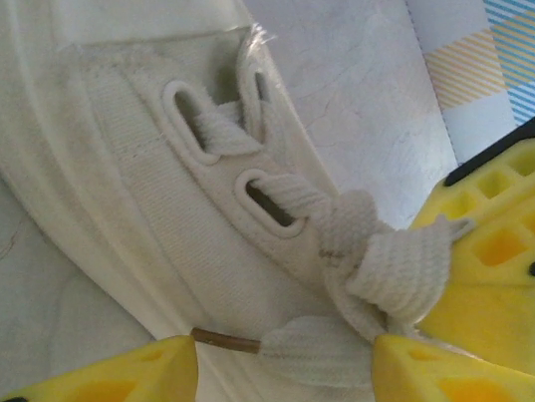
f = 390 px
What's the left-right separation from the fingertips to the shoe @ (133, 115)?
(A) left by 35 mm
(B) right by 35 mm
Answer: (A)
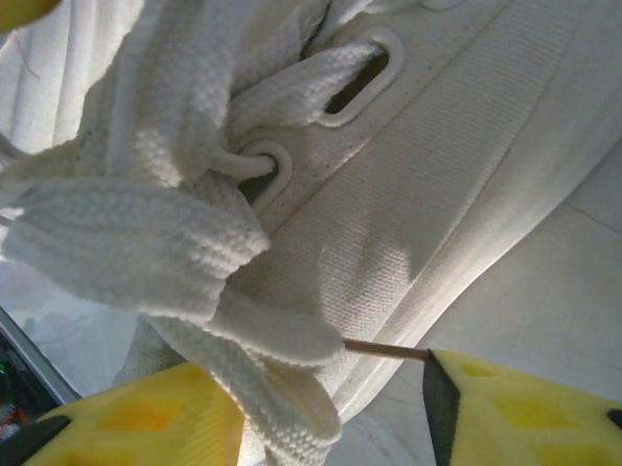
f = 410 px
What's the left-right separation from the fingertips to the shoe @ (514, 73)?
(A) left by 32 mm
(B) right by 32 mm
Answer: (B)
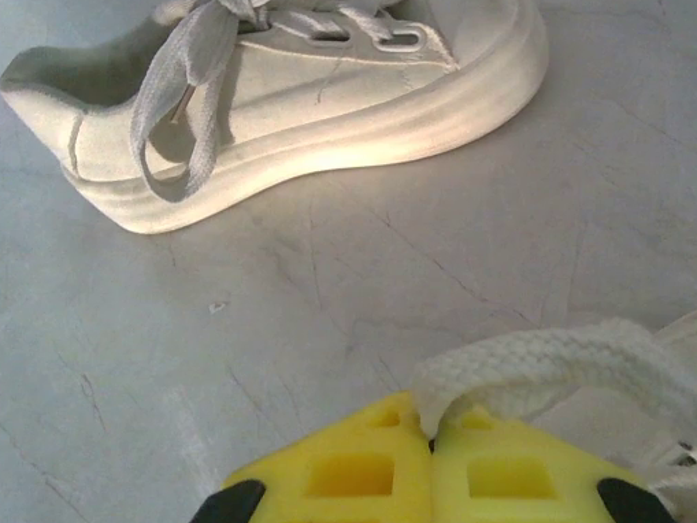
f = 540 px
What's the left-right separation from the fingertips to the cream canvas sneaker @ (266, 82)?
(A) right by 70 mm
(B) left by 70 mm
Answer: (B)
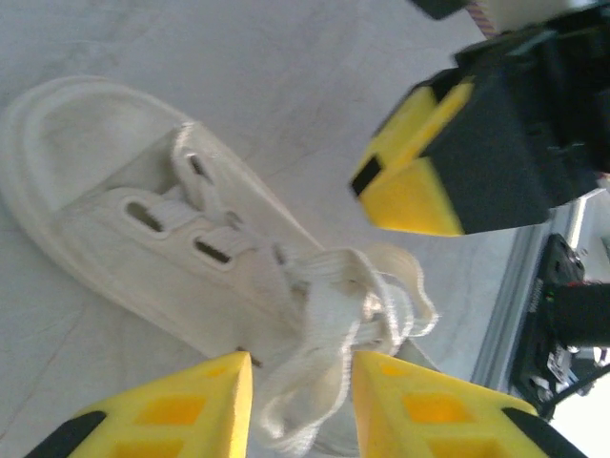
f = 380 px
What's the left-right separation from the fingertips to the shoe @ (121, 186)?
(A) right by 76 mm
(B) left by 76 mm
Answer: (B)
